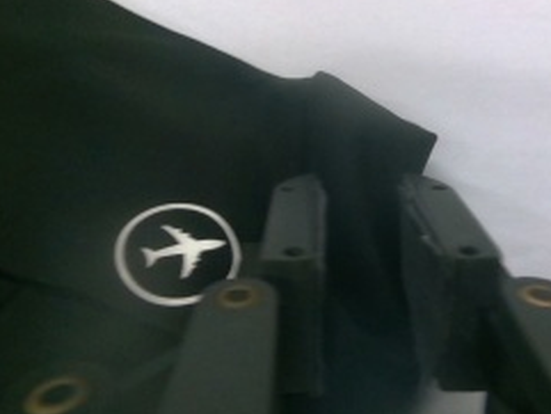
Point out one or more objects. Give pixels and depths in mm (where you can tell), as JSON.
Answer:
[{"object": "cloth", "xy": [362, 145], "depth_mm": 108}, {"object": "ring", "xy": [177, 252]}]

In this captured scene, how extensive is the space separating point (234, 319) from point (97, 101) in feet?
0.318

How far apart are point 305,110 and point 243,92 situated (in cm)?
2.1

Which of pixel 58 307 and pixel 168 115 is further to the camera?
pixel 168 115

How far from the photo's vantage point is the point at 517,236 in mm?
110

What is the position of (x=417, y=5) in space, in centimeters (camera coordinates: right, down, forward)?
(4.4, -6.3, 15.0)

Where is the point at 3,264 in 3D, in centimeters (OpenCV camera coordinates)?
(-5.9, 1.2, 11.4)

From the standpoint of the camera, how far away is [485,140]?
12.3 centimetres

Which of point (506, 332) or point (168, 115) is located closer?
point (506, 332)

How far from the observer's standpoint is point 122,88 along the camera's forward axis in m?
0.142

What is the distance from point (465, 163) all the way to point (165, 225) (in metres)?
0.074

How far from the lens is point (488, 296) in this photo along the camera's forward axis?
0.069 m

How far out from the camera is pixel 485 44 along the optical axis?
0.139 metres

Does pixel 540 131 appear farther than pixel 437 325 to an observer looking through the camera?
Yes

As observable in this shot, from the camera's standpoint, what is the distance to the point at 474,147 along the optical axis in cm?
12.3

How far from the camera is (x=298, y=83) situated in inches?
4.98

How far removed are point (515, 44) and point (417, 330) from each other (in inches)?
3.87

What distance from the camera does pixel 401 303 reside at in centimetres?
9.1
